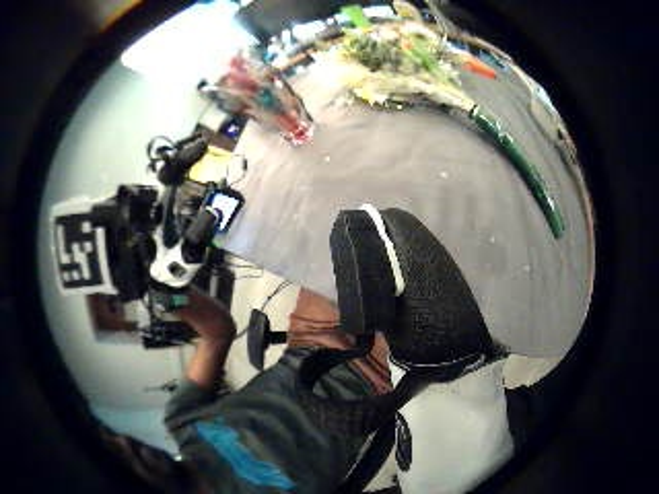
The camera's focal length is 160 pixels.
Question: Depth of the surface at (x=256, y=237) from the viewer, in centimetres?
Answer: 34.8 centimetres

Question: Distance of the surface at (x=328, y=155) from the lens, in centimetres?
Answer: 26.4 centimetres

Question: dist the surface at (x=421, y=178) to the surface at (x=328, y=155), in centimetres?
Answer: 17.2 centimetres

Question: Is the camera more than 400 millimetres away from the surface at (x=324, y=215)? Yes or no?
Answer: no

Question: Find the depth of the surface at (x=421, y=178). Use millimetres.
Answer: 173 millimetres

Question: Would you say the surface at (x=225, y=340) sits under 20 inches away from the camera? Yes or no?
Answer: yes

